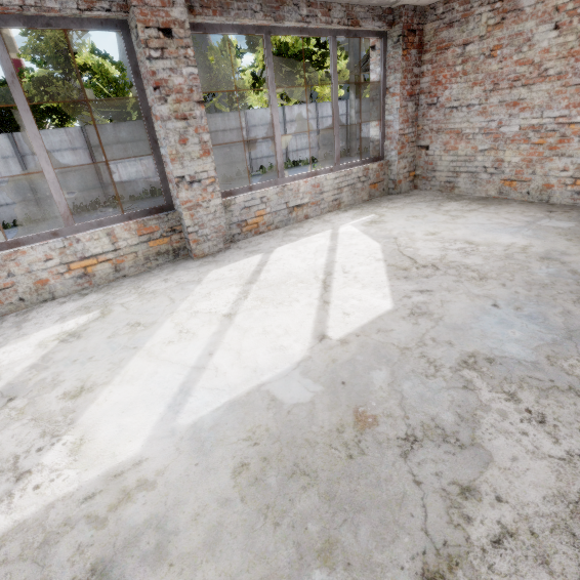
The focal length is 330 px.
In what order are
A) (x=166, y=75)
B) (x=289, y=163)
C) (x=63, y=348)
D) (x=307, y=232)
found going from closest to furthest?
(x=63, y=348)
(x=166, y=75)
(x=307, y=232)
(x=289, y=163)

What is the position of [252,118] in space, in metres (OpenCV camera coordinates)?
(-2.32, -10.52, 19.56)

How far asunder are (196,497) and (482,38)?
717 centimetres

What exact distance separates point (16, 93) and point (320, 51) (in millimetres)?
29966

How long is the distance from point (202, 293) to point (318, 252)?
1668mm

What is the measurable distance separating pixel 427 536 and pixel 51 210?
1899cm

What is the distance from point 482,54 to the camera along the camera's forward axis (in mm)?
5316

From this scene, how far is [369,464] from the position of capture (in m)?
1.76

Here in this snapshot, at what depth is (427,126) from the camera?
644 cm

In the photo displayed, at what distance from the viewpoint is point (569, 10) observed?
173 inches

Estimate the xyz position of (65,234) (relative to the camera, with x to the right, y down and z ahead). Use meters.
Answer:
(-2.76, -0.69, 3.89)

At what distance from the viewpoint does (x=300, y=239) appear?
5.02 metres

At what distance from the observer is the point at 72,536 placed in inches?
61.8

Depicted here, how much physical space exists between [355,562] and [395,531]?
219mm

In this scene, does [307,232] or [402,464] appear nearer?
[402,464]

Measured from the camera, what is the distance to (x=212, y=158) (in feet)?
14.3

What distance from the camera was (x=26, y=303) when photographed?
379 cm

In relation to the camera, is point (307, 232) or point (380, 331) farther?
point (307, 232)

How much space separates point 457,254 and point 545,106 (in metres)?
3.13

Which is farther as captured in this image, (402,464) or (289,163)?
(289,163)

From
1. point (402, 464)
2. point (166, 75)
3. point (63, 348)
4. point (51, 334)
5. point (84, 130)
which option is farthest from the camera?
point (84, 130)

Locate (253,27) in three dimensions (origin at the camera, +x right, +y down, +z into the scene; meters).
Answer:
(-0.51, -3.66, 4.39)

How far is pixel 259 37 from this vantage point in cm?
2051
